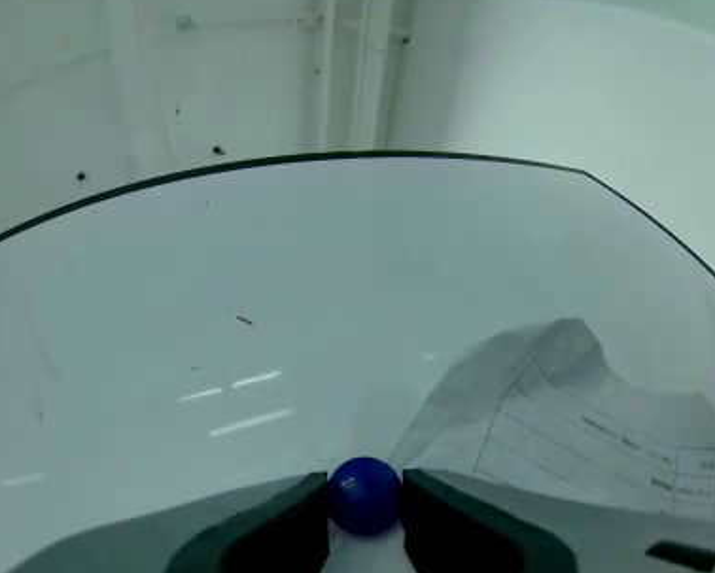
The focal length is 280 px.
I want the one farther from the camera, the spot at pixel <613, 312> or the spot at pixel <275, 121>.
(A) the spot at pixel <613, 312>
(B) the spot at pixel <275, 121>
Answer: B
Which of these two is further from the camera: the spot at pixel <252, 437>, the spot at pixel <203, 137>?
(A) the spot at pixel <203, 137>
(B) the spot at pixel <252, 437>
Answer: A
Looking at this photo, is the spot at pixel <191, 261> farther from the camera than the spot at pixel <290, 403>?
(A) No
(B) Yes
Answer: B
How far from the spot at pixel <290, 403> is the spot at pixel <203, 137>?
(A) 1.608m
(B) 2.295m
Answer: B
